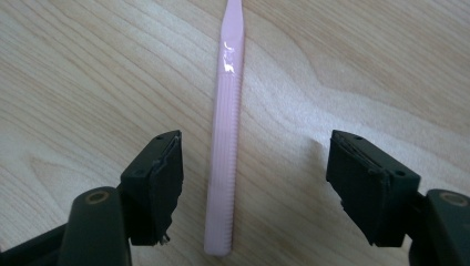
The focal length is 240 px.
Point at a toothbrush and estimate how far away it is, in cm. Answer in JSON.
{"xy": [224, 144], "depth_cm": 12.1}
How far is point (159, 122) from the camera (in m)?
0.127
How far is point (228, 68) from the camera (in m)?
0.118
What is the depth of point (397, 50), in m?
0.120
